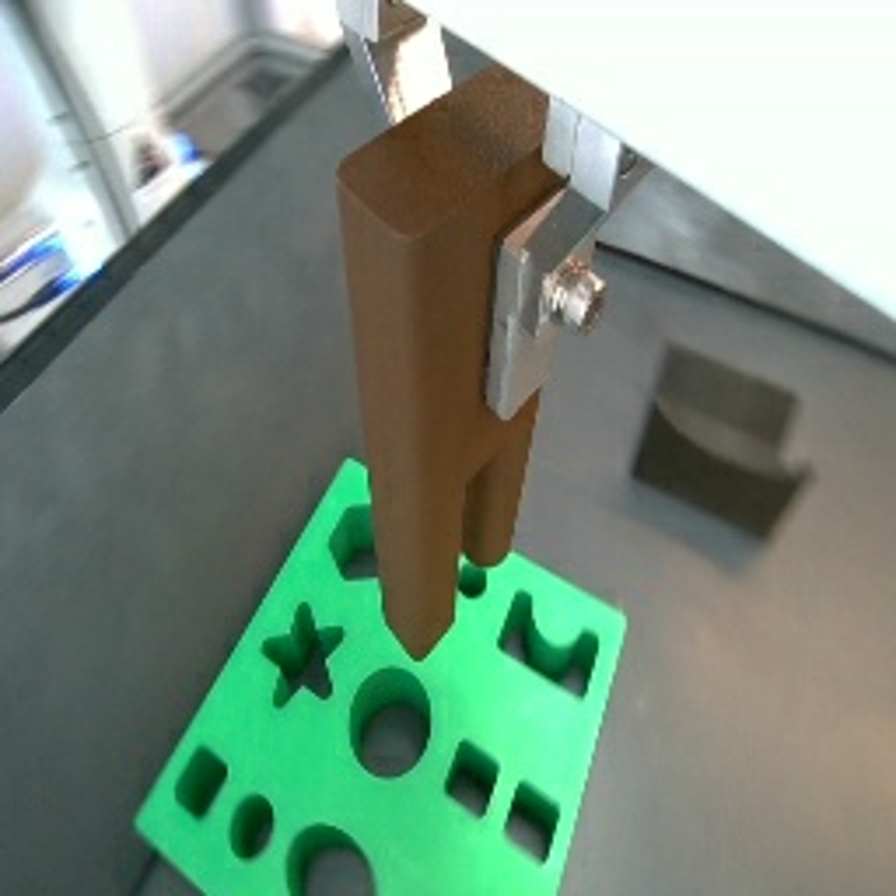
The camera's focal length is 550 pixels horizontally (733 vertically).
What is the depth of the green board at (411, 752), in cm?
32.6
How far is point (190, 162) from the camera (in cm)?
58.6
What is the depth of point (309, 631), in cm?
40.7
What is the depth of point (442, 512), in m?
0.17
